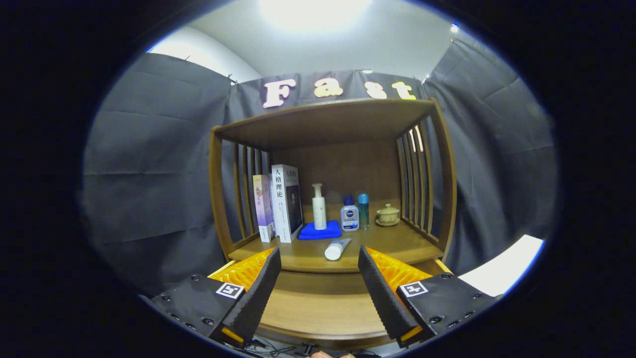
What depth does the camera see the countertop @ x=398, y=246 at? 14.2 in
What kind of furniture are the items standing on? A brown wooden shelf unit
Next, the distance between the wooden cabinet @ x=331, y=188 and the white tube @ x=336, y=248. 13.4 in
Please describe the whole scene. An open two-jaw gripper faces a brown wooden shelf unit with slatted sides, surrounded by dark curtains. On the shelf are some upright books, a white pump bottle, a blue cloth, a white tube, two other bottles and a small lidded pot. Letters spelling "Fast" are fixed to the dark backdrop above it.
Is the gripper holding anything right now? No, its jaws are open and there is nothing between them.
